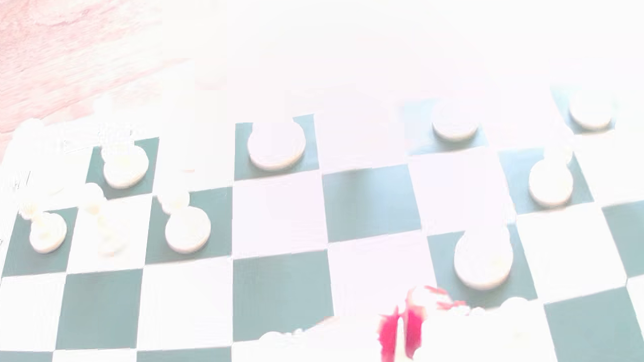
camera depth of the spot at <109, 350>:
0.212 m
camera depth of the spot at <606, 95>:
0.272 m
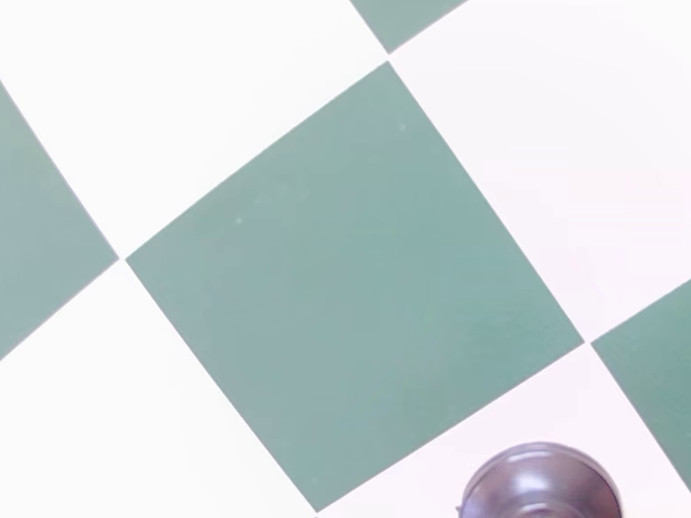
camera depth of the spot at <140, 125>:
0.117 m
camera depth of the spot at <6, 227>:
0.122 m
